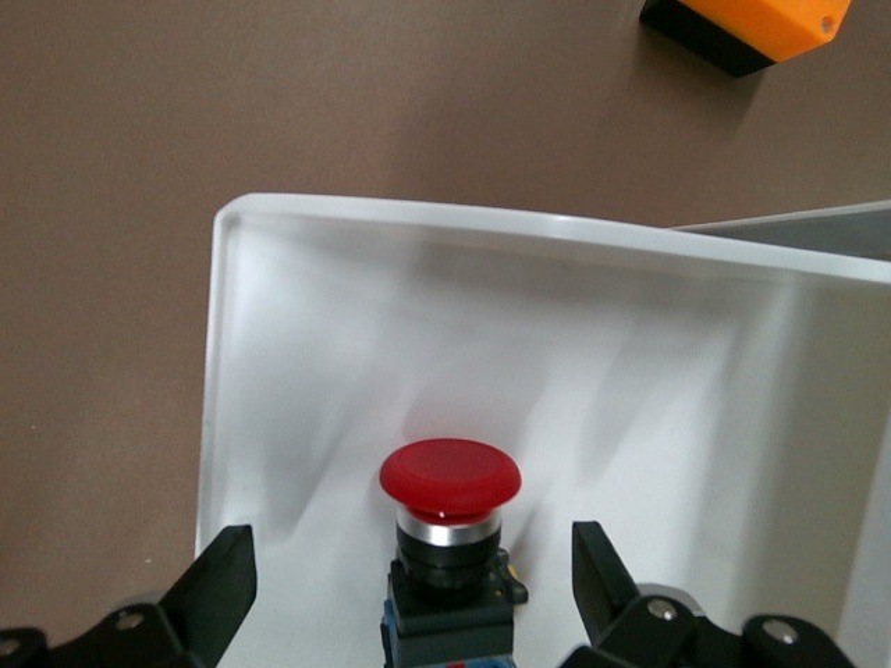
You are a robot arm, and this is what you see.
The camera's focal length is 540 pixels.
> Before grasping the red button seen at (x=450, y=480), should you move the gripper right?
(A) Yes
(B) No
A
